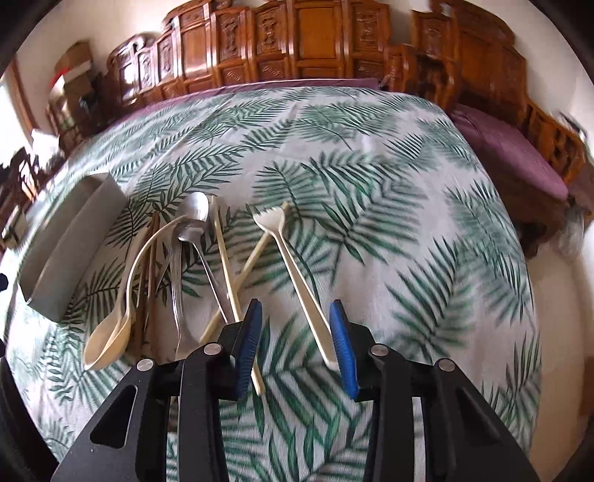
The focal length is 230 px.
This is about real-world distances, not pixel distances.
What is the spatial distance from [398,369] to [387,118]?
1.273 ft

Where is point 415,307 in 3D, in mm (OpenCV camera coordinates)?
(86, 41, 145)

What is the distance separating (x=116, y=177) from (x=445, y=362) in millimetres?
489

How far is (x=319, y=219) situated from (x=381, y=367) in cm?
14.8

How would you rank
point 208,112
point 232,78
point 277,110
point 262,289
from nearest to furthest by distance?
point 262,289
point 277,110
point 208,112
point 232,78

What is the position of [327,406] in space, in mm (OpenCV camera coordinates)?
(20, 95, 115)

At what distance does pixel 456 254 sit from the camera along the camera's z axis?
165 millimetres

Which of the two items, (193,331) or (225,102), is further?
(225,102)

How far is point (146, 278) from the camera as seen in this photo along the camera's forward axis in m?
0.178

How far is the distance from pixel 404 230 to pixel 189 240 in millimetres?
190

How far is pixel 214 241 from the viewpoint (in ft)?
0.642

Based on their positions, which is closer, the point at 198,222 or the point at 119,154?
the point at 198,222

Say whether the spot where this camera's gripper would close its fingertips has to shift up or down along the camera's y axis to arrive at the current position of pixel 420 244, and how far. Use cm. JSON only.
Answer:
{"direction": "up", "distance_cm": 4.2}

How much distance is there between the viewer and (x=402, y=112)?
0.341 m

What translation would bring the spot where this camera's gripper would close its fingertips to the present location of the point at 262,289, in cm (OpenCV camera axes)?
(-2.6, -0.8, 3.6)

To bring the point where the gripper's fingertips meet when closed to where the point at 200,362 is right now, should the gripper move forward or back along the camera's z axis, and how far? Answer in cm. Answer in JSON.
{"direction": "back", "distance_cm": 6.0}

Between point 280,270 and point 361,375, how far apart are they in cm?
11.5

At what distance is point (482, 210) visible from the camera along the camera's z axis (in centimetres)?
19.1

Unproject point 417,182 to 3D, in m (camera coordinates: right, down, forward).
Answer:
(0.134, -0.076, 0.220)

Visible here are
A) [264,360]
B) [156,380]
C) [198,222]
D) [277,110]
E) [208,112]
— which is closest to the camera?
[156,380]

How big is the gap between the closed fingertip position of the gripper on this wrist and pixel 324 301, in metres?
0.032

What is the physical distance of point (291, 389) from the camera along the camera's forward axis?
12.3 cm

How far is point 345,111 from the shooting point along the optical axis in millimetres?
342

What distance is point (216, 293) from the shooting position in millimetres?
166

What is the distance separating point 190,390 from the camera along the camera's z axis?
0.056 metres

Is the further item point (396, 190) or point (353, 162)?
point (353, 162)

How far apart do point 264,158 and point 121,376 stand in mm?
280
